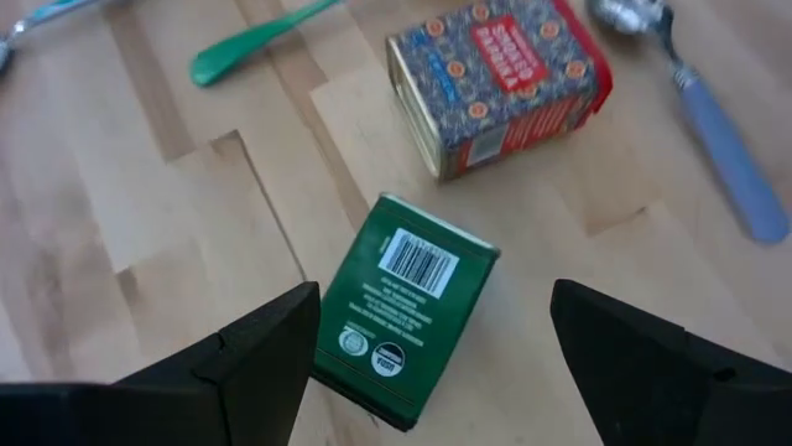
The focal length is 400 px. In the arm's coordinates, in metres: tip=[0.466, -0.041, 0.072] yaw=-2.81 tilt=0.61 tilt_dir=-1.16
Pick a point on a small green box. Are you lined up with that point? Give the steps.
Small green box: pixel (402, 311)
Spot straight below the gripper: (432, 308)
Offset right in the image ~ -0.013 m
Offset up in the image ~ -0.001 m
Image right, in the arm's axes = (cos(yaw), sin(yaw)) = (cos(-2.81), sin(-2.81)) = (-0.946, -0.326)
Image up, in the arm's axes = (-sin(yaw), cos(yaw)) = (0.326, -0.946)
Move = offset right * image right + offset up * image up = -0.013 * (-0.946, -0.326) + (-0.001) * (0.326, -0.946) = (0.012, 0.005) m
New position = tip + move = (0.466, -0.041) + (0.012, 0.005) = (0.478, -0.036) m
Distance to move = sqrt(0.012**2 + 0.005**2) = 0.013 m
Lined up (within 0.02 m)? 0.013 < 0.02, so yes
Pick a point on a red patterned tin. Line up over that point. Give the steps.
Red patterned tin: pixel (495, 79)
Spot straight below the gripper: (432, 308)
Offset right in the image ~ 0.029 m
Offset up in the image ~ 0.097 m
Image right, in the arm's axes = (cos(yaw), sin(yaw)) = (cos(-2.81), sin(-2.81)) = (-0.946, -0.326)
Image up, in the arm's axes = (-sin(yaw), cos(yaw)) = (0.326, -0.946)
Move = offset right * image right + offset up * image up = 0.029 * (-0.946, -0.326) + 0.097 * (0.326, -0.946) = (0.004, -0.101) m
New position = tip + move = (0.466, -0.041) + (0.004, -0.101) = (0.470, -0.142) m
Distance to move = sqrt(0.004**2 + (-0.101)**2) = 0.101 m
Lined up before the move (within 0.02 m)? 0.101 >= 0.02, so no
